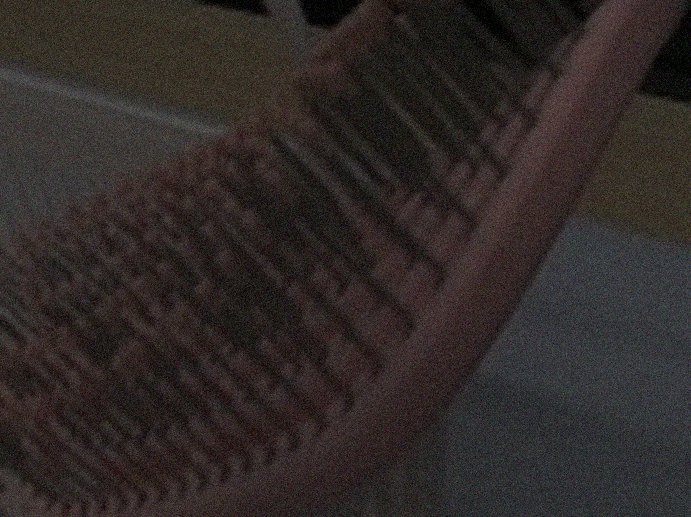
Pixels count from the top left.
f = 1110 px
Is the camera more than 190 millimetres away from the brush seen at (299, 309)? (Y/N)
N
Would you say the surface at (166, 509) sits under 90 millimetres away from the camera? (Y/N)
N
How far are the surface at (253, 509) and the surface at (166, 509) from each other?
About 17 millimetres.
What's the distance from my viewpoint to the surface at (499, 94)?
Around 110 millimetres.
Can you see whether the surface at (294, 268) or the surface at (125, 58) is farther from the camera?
It's the surface at (125, 58).
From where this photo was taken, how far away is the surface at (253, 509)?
Around 123 millimetres.
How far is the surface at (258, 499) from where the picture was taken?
About 121 millimetres.
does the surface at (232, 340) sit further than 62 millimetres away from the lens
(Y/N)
Y
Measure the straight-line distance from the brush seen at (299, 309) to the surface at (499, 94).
roughly 29 millimetres
